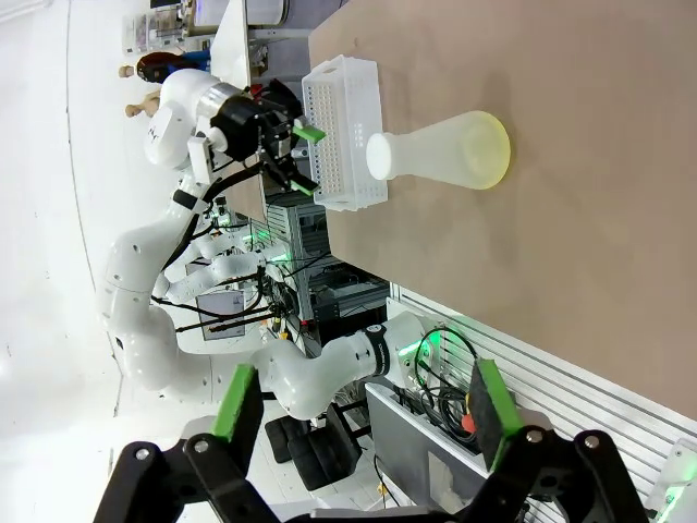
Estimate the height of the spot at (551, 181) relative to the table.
It's 0.0 inches up.
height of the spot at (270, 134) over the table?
It's 9.5 inches up.
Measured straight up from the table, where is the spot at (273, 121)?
It's 9.4 inches up.
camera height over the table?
The camera is at 15.6 inches.
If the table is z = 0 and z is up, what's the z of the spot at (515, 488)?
It's 13.2 inches up.
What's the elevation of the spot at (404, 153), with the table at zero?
It's 6.2 inches up.
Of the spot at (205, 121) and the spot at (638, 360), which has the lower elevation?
It's the spot at (638, 360).
